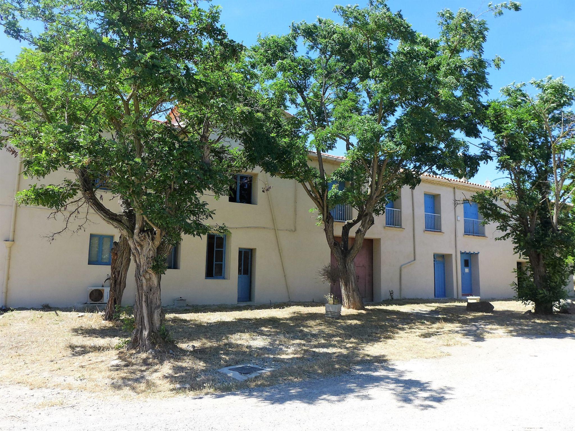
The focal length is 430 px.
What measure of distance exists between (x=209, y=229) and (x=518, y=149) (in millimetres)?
9346

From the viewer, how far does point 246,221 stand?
14.4 metres

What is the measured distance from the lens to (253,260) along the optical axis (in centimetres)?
1465

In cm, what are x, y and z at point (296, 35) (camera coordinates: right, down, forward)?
(24, -504, 1209)

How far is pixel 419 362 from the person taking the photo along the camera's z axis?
707 centimetres

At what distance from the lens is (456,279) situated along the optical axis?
19.5 m

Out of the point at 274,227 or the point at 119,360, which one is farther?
the point at 274,227

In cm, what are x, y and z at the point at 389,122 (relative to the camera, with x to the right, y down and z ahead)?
(274, -250, 1162)

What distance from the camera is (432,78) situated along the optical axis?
1058 cm

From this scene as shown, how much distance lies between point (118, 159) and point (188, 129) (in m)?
2.39

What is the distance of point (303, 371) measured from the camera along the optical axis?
21.1 ft

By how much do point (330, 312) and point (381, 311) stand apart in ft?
6.93

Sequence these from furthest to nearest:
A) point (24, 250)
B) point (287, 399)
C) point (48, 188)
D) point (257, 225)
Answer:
point (257, 225)
point (24, 250)
point (48, 188)
point (287, 399)

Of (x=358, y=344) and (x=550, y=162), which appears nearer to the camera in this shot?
(x=358, y=344)

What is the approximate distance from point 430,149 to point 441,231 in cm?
878

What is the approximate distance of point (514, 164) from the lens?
1239cm

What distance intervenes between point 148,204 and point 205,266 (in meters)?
7.37

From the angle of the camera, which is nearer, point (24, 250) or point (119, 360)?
point (119, 360)

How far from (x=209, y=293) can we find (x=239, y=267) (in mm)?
1460

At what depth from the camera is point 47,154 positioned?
671cm

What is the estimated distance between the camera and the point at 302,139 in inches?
414

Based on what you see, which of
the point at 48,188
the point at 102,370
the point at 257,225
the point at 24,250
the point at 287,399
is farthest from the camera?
the point at 257,225

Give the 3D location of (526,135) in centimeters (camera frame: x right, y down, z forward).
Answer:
(688, -230, 1245)
